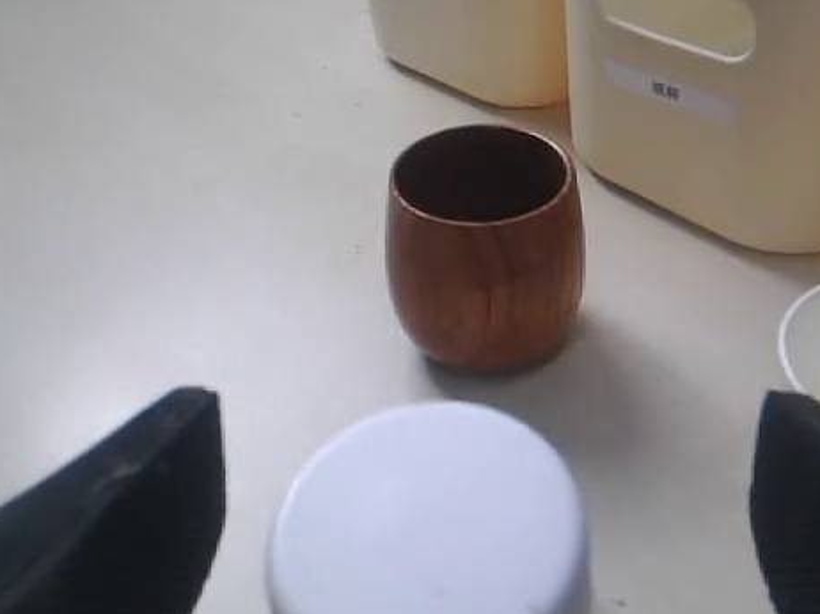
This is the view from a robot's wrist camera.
Operator: In this image, how far are the gripper's fingertips from the wooden cup?
Robot: Approximately 18.1 centimeters.
